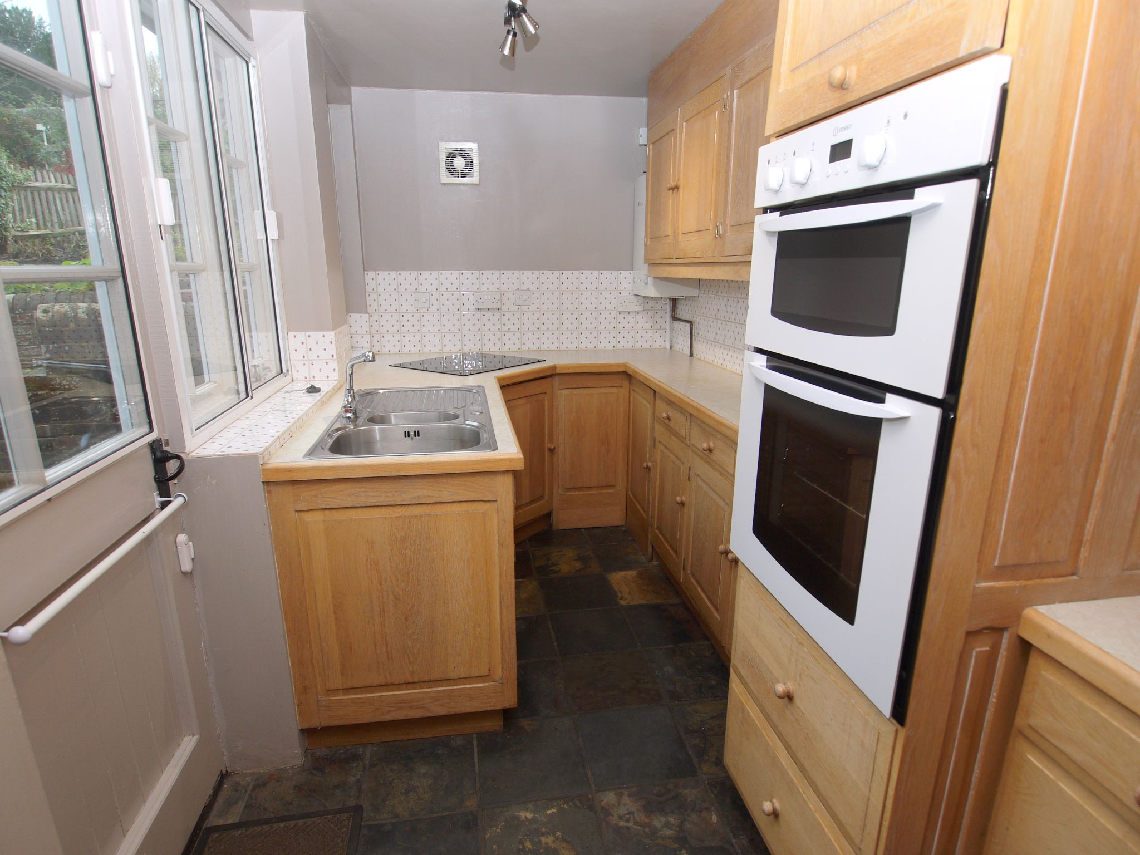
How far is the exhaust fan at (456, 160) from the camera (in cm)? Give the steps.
Endpoints: (459, 142), (459, 184)
Actual size ≈ 22.2 cm
Size in pixels = 184 - 142 = 42 px
Focal length ≈ 590 px
Depth = focal length · actual size / size in pixels = 590 · 22.2 / 42 = 311.9 cm
